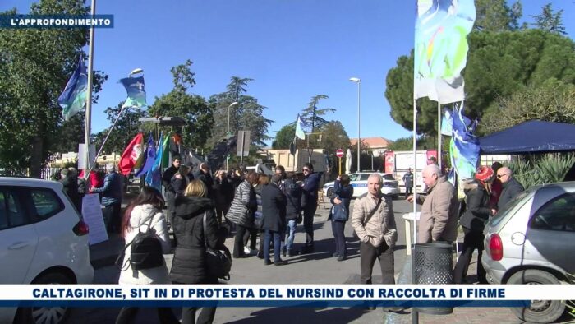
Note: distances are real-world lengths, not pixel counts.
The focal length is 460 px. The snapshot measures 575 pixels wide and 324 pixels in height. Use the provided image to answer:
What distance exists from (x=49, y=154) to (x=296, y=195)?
18673 mm

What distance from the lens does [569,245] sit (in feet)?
16.0

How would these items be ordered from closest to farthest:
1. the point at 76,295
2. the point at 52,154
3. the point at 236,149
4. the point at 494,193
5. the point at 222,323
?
1. the point at 76,295
2. the point at 222,323
3. the point at 494,193
4. the point at 236,149
5. the point at 52,154

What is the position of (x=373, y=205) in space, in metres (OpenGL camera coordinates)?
(1.05, -0.54, -5.61)

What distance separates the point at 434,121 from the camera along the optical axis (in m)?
29.9

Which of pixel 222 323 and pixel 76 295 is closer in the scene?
pixel 76 295

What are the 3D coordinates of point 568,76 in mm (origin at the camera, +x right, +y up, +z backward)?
(14937, 4571, -24359)

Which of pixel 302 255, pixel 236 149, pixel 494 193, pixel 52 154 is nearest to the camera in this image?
pixel 494 193

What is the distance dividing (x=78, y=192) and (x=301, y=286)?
8578 mm

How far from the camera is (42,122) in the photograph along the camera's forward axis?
63.2 ft

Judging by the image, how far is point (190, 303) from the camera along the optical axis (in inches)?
165

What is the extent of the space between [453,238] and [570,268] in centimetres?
131

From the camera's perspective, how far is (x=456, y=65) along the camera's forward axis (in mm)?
5770

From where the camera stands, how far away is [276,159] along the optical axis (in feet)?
165

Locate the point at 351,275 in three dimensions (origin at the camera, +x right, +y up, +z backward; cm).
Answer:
(109, -195, -782)

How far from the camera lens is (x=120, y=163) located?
1198 cm

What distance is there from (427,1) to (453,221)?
2.74 meters

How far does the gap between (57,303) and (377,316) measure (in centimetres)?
361

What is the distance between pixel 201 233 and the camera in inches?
167

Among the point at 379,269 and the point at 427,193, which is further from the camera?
the point at 379,269

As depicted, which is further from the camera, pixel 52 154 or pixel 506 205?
pixel 52 154

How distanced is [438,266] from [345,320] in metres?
1.41

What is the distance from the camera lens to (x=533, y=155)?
1395 cm
